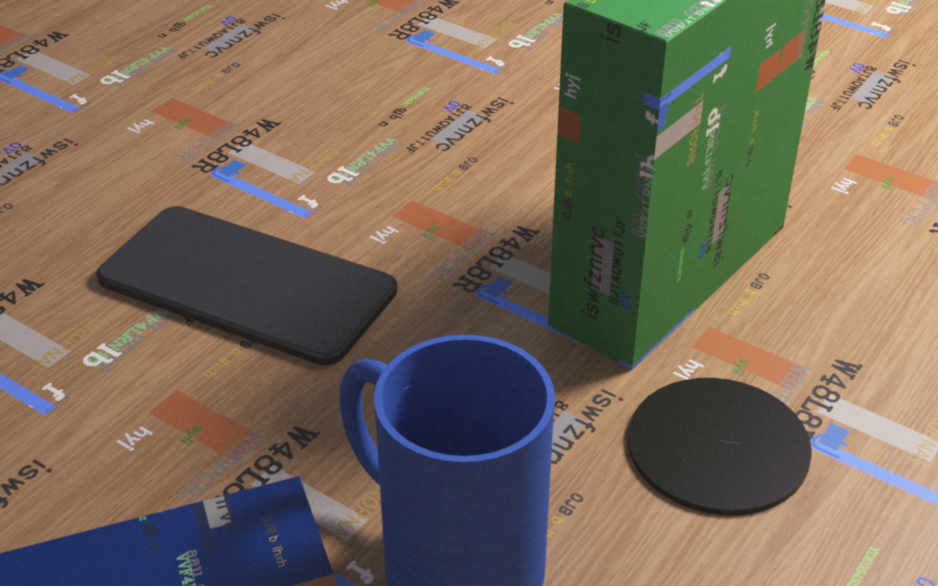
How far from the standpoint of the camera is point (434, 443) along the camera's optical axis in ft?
1.984

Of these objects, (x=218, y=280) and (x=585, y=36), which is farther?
(x=218, y=280)

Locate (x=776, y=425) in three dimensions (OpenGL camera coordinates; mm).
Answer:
(152, -66, -675)

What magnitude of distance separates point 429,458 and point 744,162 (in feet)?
0.928

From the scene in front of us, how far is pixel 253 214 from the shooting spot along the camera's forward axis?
32.09 inches

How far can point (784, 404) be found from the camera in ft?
2.251

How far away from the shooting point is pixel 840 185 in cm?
83.7

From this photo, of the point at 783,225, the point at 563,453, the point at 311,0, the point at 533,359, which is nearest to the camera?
the point at 533,359

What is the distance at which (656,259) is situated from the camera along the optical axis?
676 mm

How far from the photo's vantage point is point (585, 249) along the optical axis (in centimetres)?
68.6

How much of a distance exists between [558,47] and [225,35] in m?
0.238

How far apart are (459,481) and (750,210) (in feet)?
0.982

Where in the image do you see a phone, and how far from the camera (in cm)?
(250, 284), 75.2 cm

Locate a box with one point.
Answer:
[670, 157]

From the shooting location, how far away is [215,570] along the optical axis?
0.596 metres

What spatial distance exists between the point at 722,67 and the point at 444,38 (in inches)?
14.48

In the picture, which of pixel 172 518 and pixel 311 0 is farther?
pixel 311 0

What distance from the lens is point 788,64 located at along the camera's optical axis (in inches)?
27.71

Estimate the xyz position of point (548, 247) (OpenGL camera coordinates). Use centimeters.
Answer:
(4.6, 2.6, -79.0)
